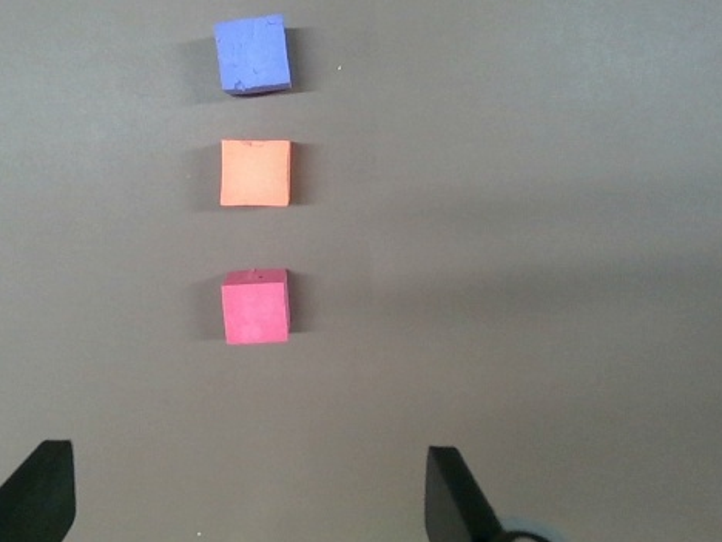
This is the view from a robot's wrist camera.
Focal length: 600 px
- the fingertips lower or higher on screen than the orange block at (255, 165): Lower.
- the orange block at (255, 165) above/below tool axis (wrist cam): 11cm up.
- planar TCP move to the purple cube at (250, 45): 2cm to the left and 21cm up.
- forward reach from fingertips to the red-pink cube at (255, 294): 40cm.
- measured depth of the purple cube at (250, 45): 53cm.
